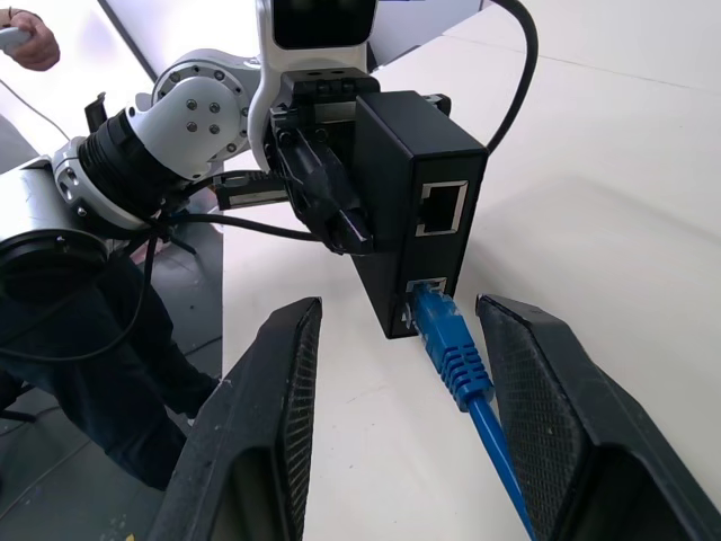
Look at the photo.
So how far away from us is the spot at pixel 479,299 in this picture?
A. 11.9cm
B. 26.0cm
A
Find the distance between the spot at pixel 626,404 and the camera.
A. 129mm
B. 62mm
B
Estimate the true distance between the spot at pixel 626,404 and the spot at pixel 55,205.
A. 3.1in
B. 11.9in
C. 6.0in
B
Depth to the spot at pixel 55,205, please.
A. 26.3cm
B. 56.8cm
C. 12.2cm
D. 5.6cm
A
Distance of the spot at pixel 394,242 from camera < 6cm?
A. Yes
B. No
B
